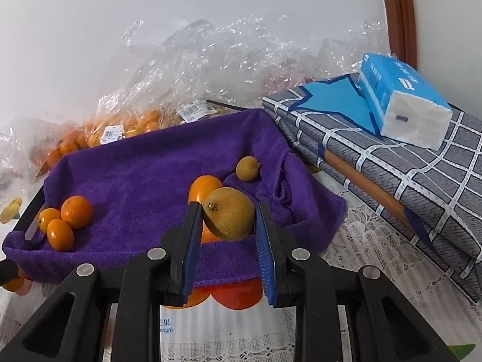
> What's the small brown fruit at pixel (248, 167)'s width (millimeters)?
23 millimeters
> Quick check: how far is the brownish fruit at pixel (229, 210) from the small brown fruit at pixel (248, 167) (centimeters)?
12.5 centimeters
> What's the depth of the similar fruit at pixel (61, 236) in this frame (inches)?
7.3 inches
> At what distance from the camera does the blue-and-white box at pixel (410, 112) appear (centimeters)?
18.7 centimeters
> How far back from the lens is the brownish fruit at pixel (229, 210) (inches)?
4.4 inches
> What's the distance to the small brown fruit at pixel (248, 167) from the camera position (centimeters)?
23.5 centimeters
